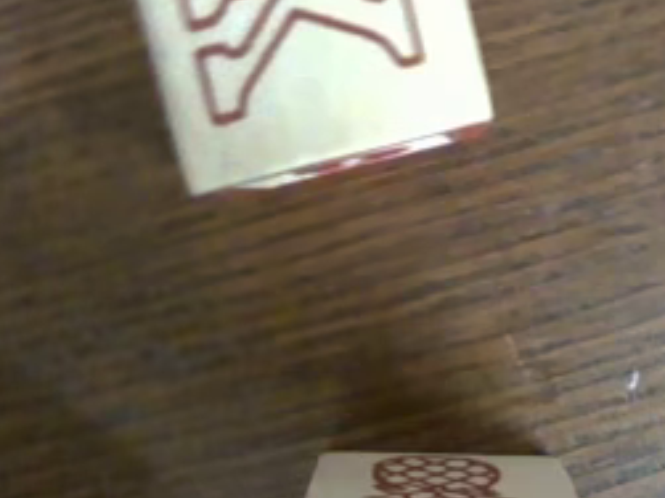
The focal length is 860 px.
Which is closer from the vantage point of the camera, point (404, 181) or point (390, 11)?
point (390, 11)

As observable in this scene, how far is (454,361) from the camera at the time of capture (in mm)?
110

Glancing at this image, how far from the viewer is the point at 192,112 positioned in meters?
0.081

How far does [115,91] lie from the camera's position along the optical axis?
0.366ft

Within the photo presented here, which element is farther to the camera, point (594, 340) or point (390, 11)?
point (594, 340)

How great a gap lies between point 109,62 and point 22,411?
4.6cm

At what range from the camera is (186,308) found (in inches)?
4.43

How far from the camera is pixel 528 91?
10.7 centimetres

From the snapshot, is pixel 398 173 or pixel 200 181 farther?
pixel 398 173

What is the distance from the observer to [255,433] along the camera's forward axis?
11.3 cm

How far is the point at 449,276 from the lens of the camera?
109 millimetres

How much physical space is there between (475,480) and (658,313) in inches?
1.30

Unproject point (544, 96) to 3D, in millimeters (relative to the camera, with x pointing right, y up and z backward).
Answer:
(27, 19, -107)

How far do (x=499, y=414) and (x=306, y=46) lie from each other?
0.056m

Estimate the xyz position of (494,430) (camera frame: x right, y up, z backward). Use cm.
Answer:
(2.1, -2.4, -11.0)

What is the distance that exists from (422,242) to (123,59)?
0.144ft

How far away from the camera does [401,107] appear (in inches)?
3.09

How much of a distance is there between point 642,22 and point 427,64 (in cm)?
4.2

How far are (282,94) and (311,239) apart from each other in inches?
1.30

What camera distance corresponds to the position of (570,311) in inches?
4.26

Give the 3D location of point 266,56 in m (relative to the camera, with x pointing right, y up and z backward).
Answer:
(-0.006, 0.017, -0.080)
